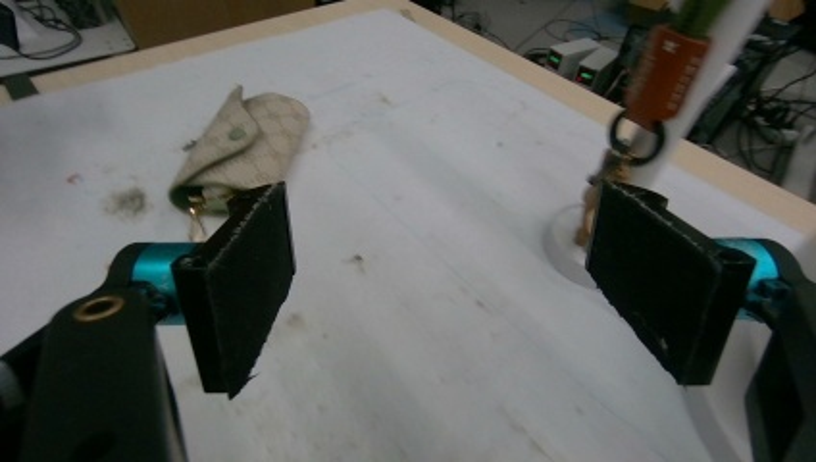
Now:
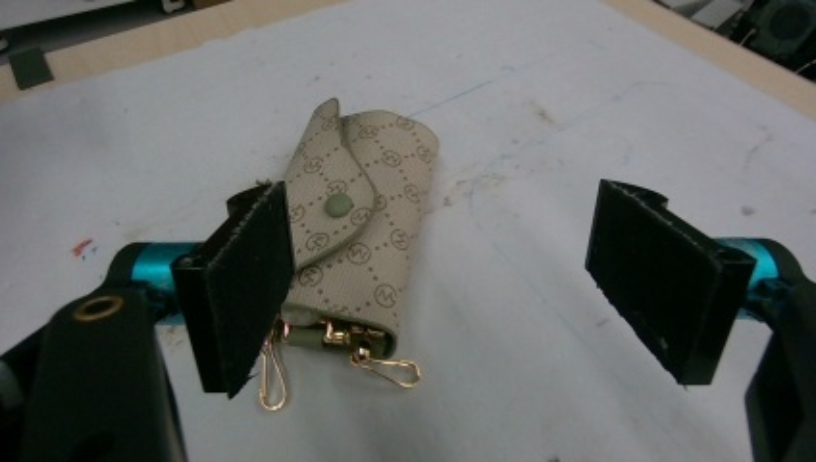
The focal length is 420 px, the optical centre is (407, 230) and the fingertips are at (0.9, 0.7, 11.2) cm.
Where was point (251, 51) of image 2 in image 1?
[190, 70]
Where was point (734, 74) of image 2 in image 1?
[515, 75]
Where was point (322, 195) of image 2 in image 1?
[227, 130]
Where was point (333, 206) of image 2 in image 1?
[233, 134]
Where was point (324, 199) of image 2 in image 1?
[228, 132]
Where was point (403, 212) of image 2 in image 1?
[279, 142]
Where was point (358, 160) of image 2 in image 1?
[252, 115]
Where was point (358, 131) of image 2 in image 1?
[255, 104]
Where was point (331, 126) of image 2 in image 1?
[237, 99]
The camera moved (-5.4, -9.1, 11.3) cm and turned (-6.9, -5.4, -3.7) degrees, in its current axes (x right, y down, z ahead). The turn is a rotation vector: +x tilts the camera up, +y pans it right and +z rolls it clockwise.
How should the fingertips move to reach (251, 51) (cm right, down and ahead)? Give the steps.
Same point in image 1: (190, 70)
Lens distortion: small
With the camera's turn undone = (190, 70) rotated by (6.9, 5.4, 3.7) degrees = (240, 5)
Parallax in y = 5 − 51 = -46 px
Pixels from centre = 5 − 230 = -225 px
Depth = (focal length × move down − pixels from centre × move ahead) ÷ parallax = (420 × (-9.1) − (-225) × 11.3) ÷ (-46) = (-3822 − (-2542.5)) ÷ (-46) = -1279.5 ÷ (-46) = 27.8 cm
Right of the camera ≈ -10.4 cm
Down from the camera ≈ -12.0 cm
Offset = (right, down, depth) − fingertips = (-10.4, -12.0, 27.8) − (0.9, 0.7, 11.2) = (-11.3, -12.7, 16.6) cm
Between the fingers? no
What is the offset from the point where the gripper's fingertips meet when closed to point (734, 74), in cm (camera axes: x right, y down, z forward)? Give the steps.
Same point in image 1: (515, 75)
Lens distortion: small
With the camera's turn undone = (515, 75) rotated by (6.9, 5.4, 3.7) degrees = (578, 18)
Parallax in x = 578 − 734 = -156 px
Pixels from centre = 578 − 407 = 171 px
Depth = (focal length × move right − pixels from centre × move ahead) ÷ parallax = (420 × (-5.4) − 171 × 11.3) ÷ (-156) = (-2268 − 1932.3) ÷ (-156) = -4200.3 ÷ (-156) = 26.9 cm
Right of the camera ≈ 21.2 cm
Down from the camera ≈ -10.1 cm
Offset = (right, down, depth) − fingertips = (21.2, -10.1, 26.9) − (0.9, 0.7, 11.2) = (20.3, -10.8, 15.7) cm
Between the fingers? no
